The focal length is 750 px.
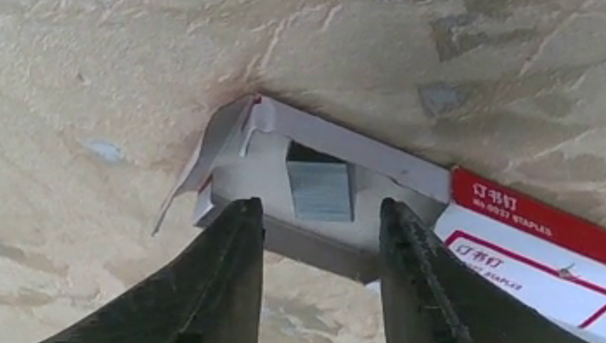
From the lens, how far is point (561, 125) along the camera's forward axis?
14.4 centimetres

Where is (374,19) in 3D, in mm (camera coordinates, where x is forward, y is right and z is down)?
(131, 13, -27)

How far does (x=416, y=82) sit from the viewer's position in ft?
0.46

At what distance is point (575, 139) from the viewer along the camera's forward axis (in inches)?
5.75

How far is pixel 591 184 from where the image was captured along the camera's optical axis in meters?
0.16

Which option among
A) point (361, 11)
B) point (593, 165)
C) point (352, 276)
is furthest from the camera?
point (352, 276)

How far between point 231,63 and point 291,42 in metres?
0.01

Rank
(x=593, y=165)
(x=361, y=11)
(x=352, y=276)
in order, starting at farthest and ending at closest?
(x=352, y=276), (x=593, y=165), (x=361, y=11)

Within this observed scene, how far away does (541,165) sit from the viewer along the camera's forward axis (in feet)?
0.50

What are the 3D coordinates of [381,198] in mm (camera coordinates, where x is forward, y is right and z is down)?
(159, 17, 5)

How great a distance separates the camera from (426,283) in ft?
0.33

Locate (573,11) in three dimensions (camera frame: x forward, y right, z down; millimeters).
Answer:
(124, 46, -27)

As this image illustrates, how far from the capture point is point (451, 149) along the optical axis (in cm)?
15.3

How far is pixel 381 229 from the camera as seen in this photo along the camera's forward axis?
153 mm

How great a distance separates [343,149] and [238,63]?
2.7 cm

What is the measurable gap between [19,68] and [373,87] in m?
0.07

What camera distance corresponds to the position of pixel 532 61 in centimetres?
13.3

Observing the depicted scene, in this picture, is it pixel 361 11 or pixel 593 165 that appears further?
pixel 593 165

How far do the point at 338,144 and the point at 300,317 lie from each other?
0.260ft

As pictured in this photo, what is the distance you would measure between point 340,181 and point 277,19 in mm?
36

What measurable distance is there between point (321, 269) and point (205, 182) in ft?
0.12

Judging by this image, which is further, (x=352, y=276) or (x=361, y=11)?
(x=352, y=276)
